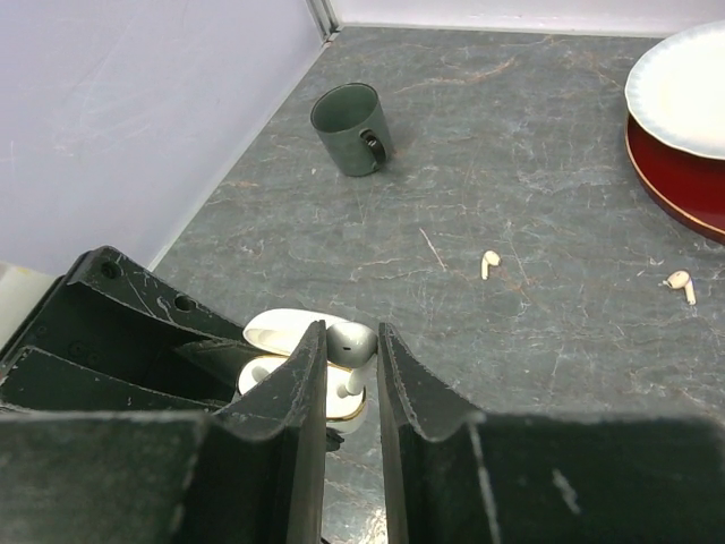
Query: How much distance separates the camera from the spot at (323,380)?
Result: roughly 0.097 meters
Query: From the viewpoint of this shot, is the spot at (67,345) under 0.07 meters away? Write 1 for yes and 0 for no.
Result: 0
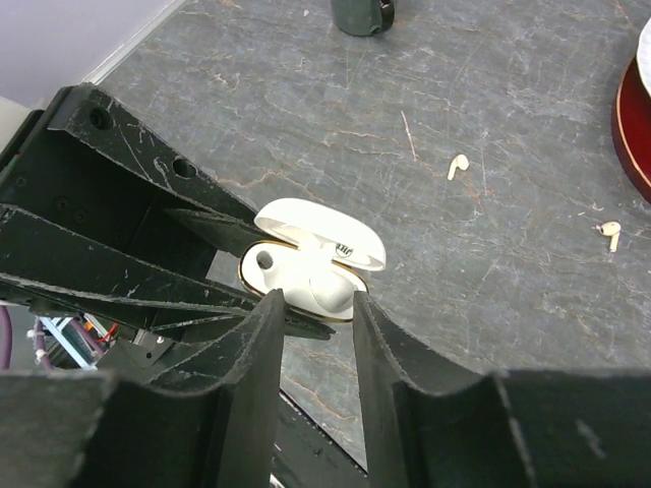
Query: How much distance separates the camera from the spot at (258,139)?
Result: roughly 0.489 meters
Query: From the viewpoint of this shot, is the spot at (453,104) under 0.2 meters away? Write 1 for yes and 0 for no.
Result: 0
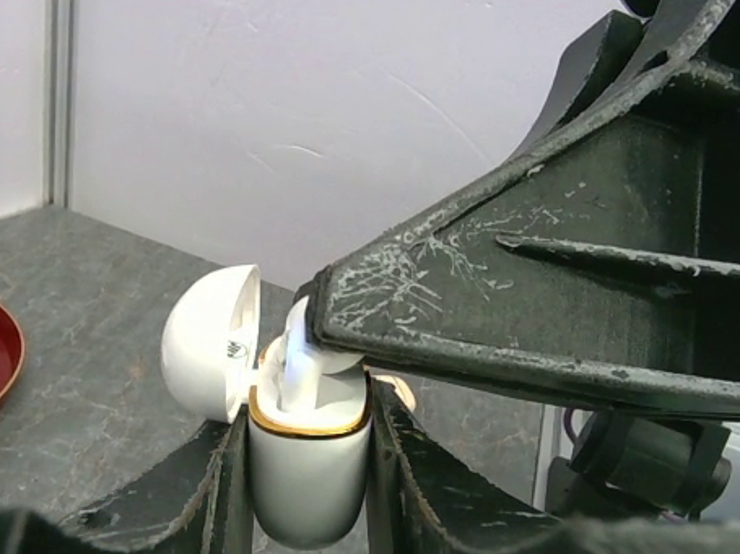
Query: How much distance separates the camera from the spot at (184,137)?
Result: roughly 0.828 meters
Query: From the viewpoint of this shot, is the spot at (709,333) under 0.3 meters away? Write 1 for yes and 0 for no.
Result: 1
